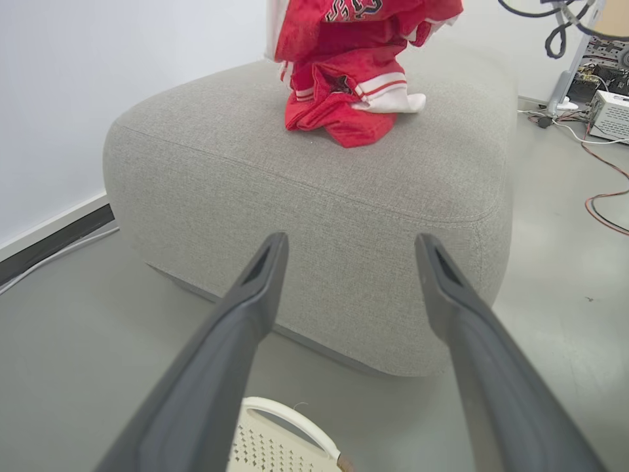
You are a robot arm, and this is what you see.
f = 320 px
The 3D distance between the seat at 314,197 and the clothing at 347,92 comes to 11.0 cm.
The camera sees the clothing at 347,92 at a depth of 31.5 cm.
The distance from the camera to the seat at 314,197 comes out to 31.8 cm.
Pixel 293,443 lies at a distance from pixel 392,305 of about 16.7 cm.
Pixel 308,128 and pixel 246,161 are 7.4 cm apart.
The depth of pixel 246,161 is 34.7 cm.
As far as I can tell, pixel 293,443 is 32.1 cm from the camera.
